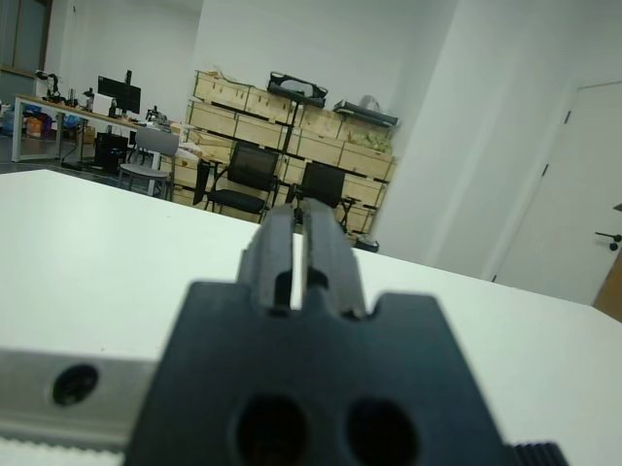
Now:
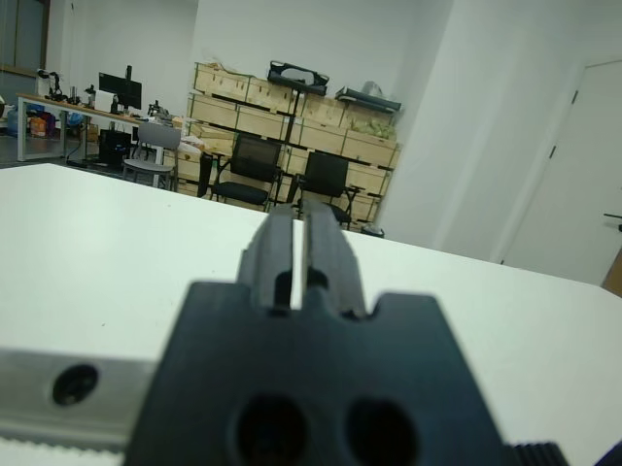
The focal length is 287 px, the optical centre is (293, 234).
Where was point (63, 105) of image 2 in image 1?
[61, 107]
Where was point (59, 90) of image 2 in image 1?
[57, 92]
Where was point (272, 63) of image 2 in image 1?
[272, 74]
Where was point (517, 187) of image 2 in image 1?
[510, 204]
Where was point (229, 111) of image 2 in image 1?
[228, 119]
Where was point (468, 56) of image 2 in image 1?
[464, 75]
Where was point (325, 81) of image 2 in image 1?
[323, 93]
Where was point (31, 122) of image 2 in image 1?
[27, 123]
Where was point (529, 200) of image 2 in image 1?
[521, 216]
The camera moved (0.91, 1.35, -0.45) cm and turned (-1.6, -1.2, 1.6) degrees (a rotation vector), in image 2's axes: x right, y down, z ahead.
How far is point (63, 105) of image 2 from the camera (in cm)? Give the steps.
In image 1: (61, 107)
Lens distortion: small
Without the rotation = (61, 107) rotated by (1.6, 1.2, -1.6) degrees = (64, 106)
Shift in x = 64 - 63 = 1 px, too small to triangulate
Depth ≈ 253.7 cm
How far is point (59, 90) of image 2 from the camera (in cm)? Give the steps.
In image 1: (57, 92)
Lens distortion: small
Without the rotation = (57, 92) rotated by (1.6, 1.2, -1.6) degrees = (60, 91)
Shift in x = 60 - 59 = 1 px, too small to triangulate
Depth ≈ 277.4 cm
